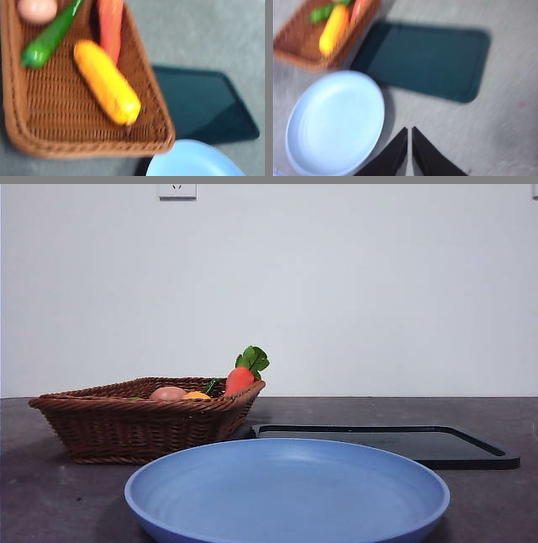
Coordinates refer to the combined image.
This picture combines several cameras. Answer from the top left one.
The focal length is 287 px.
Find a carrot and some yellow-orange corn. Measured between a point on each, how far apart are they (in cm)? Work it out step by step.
Carrot: at (109, 16), depth ~ 43.1 cm
Yellow-orange corn: at (106, 82), depth ~ 37.1 cm
Gap in the image plane ~ 10.6 cm
Depth gap = 43.1 - 37.1 = 6.0 cm
Total distance = sqrt(gap in the image plane**2 + depth gap**2) = sqrt(10.6**2 + 6.0**2) = 12.2 cm
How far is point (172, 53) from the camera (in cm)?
57.6
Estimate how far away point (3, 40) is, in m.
0.32
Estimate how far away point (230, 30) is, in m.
0.77
